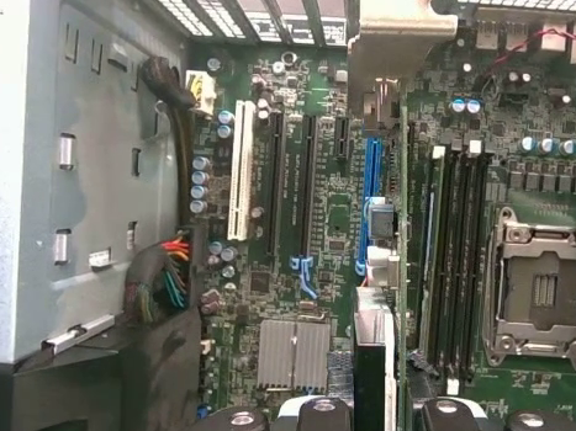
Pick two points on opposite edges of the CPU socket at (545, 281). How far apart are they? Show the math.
True size: about 8.3 cm
Edge pixels: (540, 355), (550, 226)
Apparent size = sqrt((550 - 540)^2 + (355 - 226)^2) = 129 px
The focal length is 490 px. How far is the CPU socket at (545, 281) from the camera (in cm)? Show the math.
Distance from the camera = focal length * true size / apparent size = 490 * 8.3 / 129 = 31.5 cm
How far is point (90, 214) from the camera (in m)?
0.214
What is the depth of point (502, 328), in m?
0.308
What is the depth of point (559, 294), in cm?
30.9
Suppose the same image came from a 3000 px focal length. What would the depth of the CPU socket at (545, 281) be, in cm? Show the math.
Distance from the camera = focal length * true size / apparent size = 3000 * 8.3 / 129 = 193.0 cm
